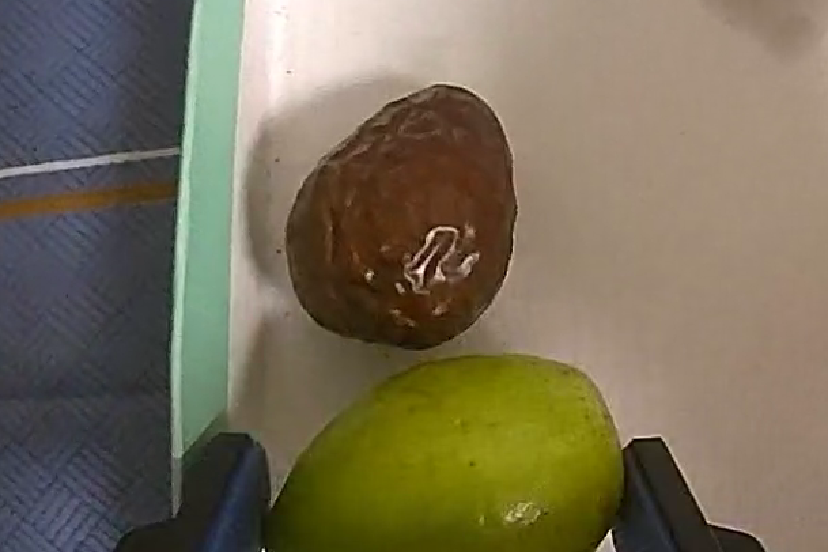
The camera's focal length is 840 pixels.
Q1. To put the green mango at <445, 488> at the dark brown avocado at <401, 212>, which way in the frame must it move? Answer with up or down.
A1. Up.

Q2. Is the dark brown avocado at <401, 212> narrow enough to fit between fingers with a 0.77 inches opening? (yes/no)
A2. No.

Q3. Taking the white tray at <225, 36> as the starting point, is the green mango at <445, 488> up or down in the frame?
A3. Down.

Q4. As the image shows it, is the white tray at <225, 36> left or right of the dark brown avocado at <401, 212>?
A4. Left.

Q5. Which horizontal direction does the white tray at <225, 36> take toward the green mango at <445, 488> in this image, right or left?
A5. Right.

